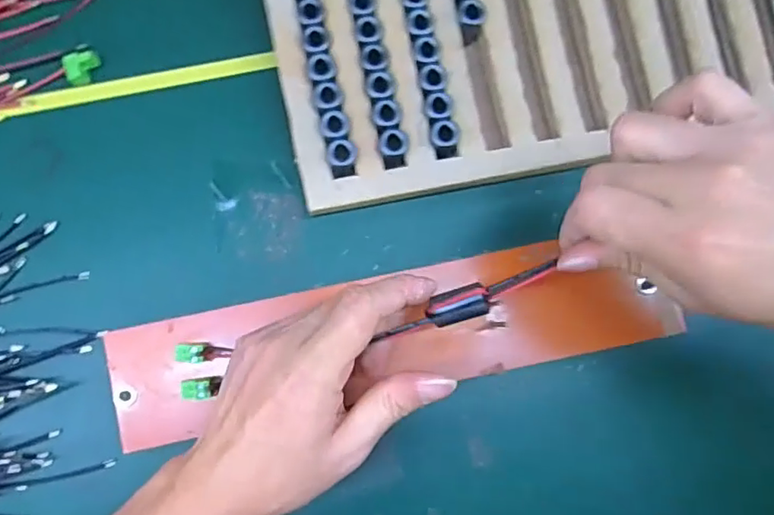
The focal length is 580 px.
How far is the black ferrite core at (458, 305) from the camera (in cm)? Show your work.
Endpoints: (425, 315), (490, 296)
Actual size ≈ 3.5 cm
Size in pixels = √((490 − 425)² + (315 − 296)²) = 68 px
Distance = focal length × actual size ÷ size in pixels = 580 × 3.5 ÷ 68 = 29.9 cm
